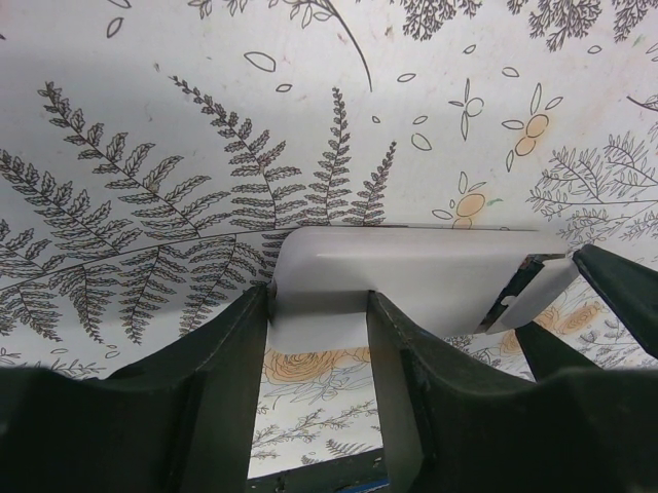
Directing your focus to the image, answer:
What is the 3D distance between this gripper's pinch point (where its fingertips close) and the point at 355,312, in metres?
0.016

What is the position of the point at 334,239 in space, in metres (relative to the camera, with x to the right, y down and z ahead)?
(0.005, -0.003, 0.136)

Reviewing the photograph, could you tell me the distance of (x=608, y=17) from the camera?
5.08 inches

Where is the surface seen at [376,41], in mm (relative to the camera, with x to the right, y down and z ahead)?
(15, -57, 110)

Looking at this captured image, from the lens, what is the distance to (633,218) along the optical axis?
20.6 cm

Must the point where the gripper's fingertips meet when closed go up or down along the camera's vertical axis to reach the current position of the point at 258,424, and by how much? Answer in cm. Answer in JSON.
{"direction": "down", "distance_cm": 7.4}

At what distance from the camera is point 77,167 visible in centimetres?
10.5

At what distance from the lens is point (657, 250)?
23.5cm

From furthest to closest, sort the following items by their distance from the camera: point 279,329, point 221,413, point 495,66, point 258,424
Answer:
point 258,424, point 279,329, point 495,66, point 221,413

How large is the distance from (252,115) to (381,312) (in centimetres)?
6.7

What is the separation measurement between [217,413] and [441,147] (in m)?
0.110

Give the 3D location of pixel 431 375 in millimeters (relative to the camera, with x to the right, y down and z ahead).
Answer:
(20, 22, 71)

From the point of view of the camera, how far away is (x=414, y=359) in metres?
0.082

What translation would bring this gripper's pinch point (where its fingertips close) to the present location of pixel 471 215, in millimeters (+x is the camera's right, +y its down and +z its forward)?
(63, -32, 16)

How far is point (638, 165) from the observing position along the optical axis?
181 mm

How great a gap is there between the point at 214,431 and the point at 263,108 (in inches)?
3.23

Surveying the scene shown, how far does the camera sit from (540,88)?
0.138 m

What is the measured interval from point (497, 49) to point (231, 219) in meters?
0.098

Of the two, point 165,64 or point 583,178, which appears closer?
point 165,64

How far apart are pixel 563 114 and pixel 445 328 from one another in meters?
0.097

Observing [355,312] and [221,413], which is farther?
[355,312]

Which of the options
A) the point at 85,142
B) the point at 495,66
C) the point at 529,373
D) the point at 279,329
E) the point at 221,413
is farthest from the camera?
the point at 529,373

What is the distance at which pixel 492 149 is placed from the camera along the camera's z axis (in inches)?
5.79

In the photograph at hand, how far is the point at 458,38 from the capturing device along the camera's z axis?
11.7 cm

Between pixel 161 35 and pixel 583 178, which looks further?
pixel 583 178

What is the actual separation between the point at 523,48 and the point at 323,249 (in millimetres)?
90

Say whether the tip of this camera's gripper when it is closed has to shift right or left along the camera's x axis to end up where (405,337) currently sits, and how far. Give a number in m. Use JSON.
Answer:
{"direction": "right", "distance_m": 0.021}
